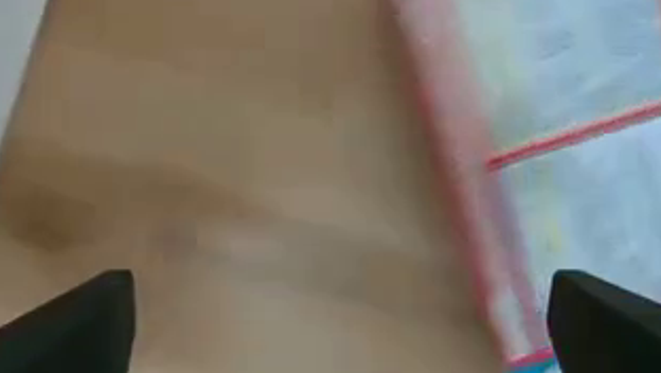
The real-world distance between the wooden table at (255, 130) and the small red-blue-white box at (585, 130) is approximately 92 millimetres.
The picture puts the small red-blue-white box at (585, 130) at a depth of 187 millimetres.
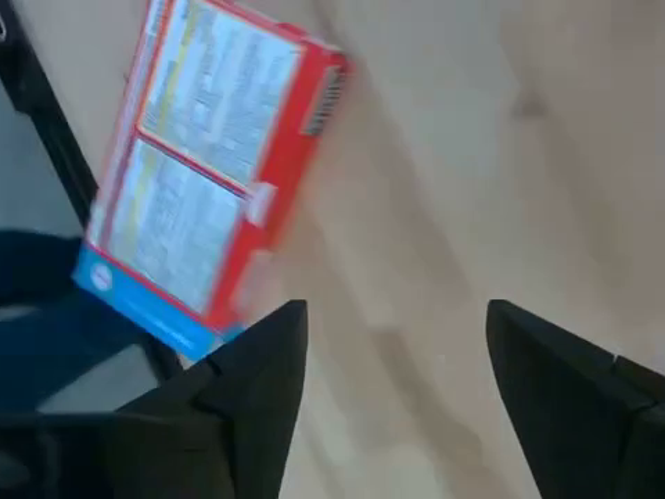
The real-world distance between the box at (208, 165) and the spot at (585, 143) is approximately 131 millimetres.
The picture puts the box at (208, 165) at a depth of 173 millimetres.
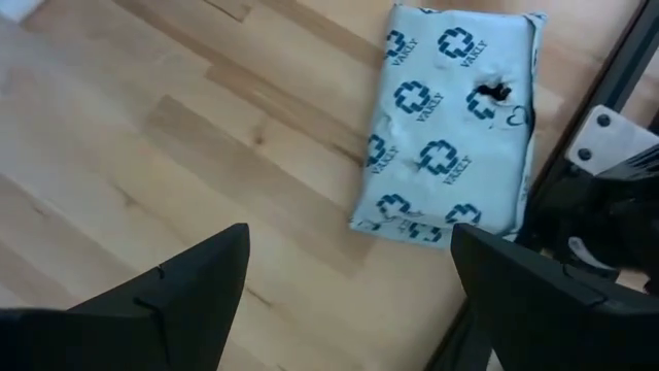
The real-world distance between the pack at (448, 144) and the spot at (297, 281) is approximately 155 millimetres.
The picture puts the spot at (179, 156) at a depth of 281 millimetres.
